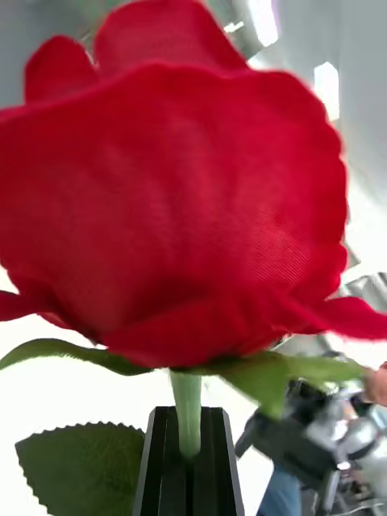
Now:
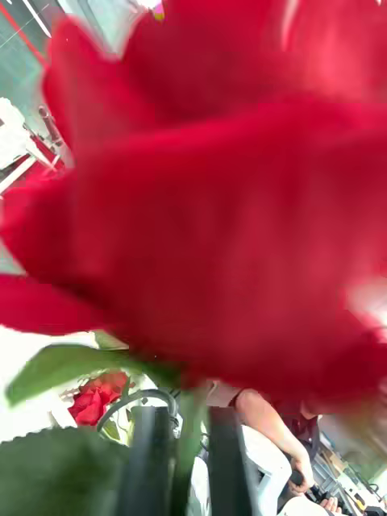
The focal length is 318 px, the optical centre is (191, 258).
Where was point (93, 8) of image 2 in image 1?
out of view
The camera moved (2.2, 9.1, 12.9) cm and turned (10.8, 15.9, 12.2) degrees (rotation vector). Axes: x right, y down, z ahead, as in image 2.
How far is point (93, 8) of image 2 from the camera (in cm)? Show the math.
Same point in image 1: out of view, so can't triangulate
Estimated depth ≈ 438.0 cm
